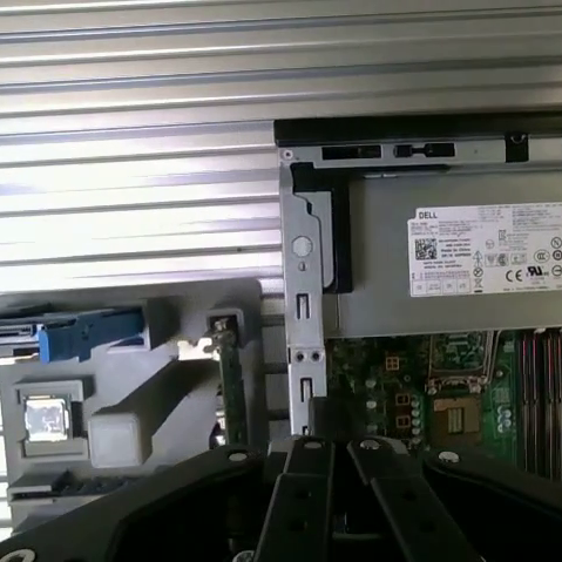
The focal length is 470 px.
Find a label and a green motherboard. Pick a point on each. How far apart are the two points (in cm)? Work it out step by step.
Label: pixel (500, 248), depth: about 22.3 cm
Green motherboard: pixel (513, 394), depth: about 37.1 cm
Gap across the image: about 13.0 cm
Depth gap = 37.1 - 22.3 = 14.8 cm
Straight-line distance = sqrt(gap across the image^2 + depth gap^2) = sqrt(13.0^2 + 14.8^2) = 19.7 cm
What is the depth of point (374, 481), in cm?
9.6
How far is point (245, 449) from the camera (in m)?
0.11
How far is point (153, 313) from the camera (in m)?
0.35
